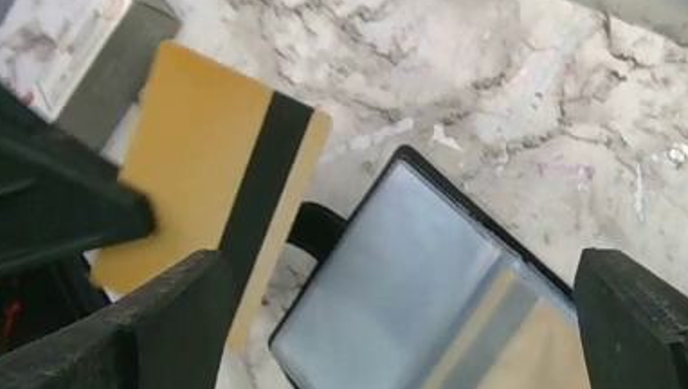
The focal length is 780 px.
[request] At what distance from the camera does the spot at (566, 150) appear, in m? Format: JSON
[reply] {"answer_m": 0.265}
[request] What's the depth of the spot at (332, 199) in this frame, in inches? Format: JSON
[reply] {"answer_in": 13.4}
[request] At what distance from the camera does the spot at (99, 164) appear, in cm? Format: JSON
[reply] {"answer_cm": 25.0}
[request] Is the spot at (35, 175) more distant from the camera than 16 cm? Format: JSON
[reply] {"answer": true}
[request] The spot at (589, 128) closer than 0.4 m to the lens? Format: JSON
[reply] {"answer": true}
